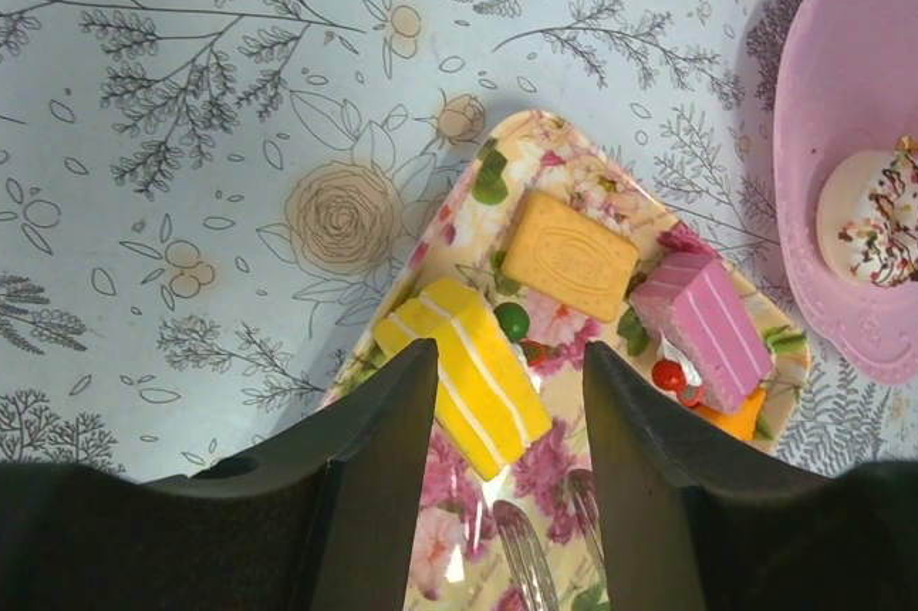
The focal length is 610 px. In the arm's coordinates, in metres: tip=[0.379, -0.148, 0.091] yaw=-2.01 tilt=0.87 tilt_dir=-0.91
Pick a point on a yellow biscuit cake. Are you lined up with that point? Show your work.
Yellow biscuit cake: at (489, 411)
Spot straight below the gripper: (432, 316)
Offset right in the picture ~ 0.018 m
Offset up in the picture ~ -0.034 m
Picture right, in the arm's axes = (cos(yaw), sin(yaw)) = (cos(-2.01), sin(-2.01)) = (-0.425, -0.905)
Picture up, in the arm's axes = (-sin(yaw), cos(yaw)) = (0.905, -0.425)
Move = offset right * picture right + offset up * picture up = 0.018 * (-0.425, -0.905) + (-0.034) * (0.905, -0.425) = (-0.038, -0.002) m
New position = tip + move = (0.379, -0.148) + (-0.038, -0.002) = (0.341, -0.150) m
Length of the move = sqrt((-0.038)**2 + (-0.002)**2) = 0.038 m
Lined up (within 0.02 m)? 0.038 >= 0.02, so no
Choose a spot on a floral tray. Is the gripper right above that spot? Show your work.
Floral tray: at (536, 155)
Spot straight below the gripper: (432, 316)
Offset right in the picture ~ 0.052 m
Offset up in the picture ~ 0.054 m
Picture right, in the arm's axes = (cos(yaw), sin(yaw)) = (cos(-2.01), sin(-2.01)) = (-0.425, -0.905)
Picture up, in the arm's axes = (-sin(yaw), cos(yaw)) = (0.905, -0.425)
Move = offset right * picture right + offset up * picture up = 0.052 * (-0.425, -0.905) + 0.054 * (0.905, -0.425) = (0.027, -0.070) m
New position = tip + move = (0.379, -0.148) + (0.027, -0.070) = (0.406, -0.218) m
Length of the move = sqrt(0.027**2 + (-0.070)**2) = 0.075 m
Lined up (within 0.02 m)? 0.075 >= 0.02, so no
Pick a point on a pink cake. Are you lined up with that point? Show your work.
Pink cake: at (687, 304)
Spot straight below the gripper: (432, 316)
Offset right in the picture ~ 0.107 m
Offset up in the picture ~ -0.004 m
Picture right, in the arm's axes = (cos(yaw), sin(yaw)) = (cos(-2.01), sin(-2.01)) = (-0.425, -0.905)
Picture up, in the arm's axes = (-sin(yaw), cos(yaw)) = (0.905, -0.425)
Move = offset right * picture right + offset up * picture up = 0.107 * (-0.425, -0.905) + (-0.004) * (0.905, -0.425) = (-0.049, -0.095) m
New position = tip + move = (0.379, -0.148) + (-0.049, -0.095) = (0.330, -0.243) m
Length of the move = sqrt((-0.049)**2 + (-0.095)**2) = 0.107 m
Lined up (within 0.02 m)? 0.107 >= 0.02, so no
